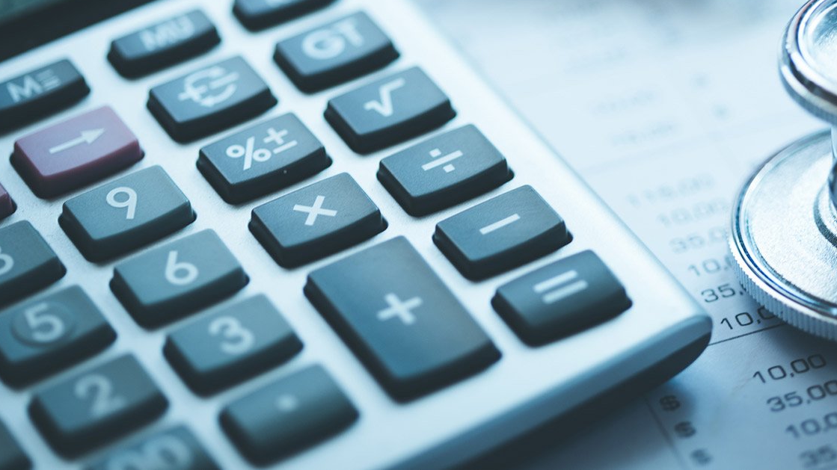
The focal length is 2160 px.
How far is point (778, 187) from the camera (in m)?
0.28
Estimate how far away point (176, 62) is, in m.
0.29
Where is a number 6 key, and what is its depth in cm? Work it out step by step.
Location: (178, 278)
Endpoints: (117, 297), (236, 260)
Size in pixels = sqrt((236 - 117)^2 + (297 - 260)^2) = 125 px
True size ≈ 1.5 cm
Distance = focal length * true size / size in pixels = 2160 * 1.5 / 125 = 25.9 cm
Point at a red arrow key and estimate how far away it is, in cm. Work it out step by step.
Location: (75, 152)
Endpoints: (16, 168), (136, 137)
Size in pixels = sqrt((136 - 16)^2 + (168 - 137)^2) = 124 px
True size ≈ 1.6 cm
Distance = focal length * true size / size in pixels = 2160 * 1.6 / 124 = 27.9 cm
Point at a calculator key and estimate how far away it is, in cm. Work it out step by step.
Location: (399, 318)
Endpoints: (327, 265), (474, 372)
Size in pixels = sqrt((474 - 327)^2 + (372 - 265)^2) = 182 px
True size ≈ 2.1 cm
Distance = focal length * true size / size in pixels = 2160 * 2.1 / 182 = 24.9 cm
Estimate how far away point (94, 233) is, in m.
0.27
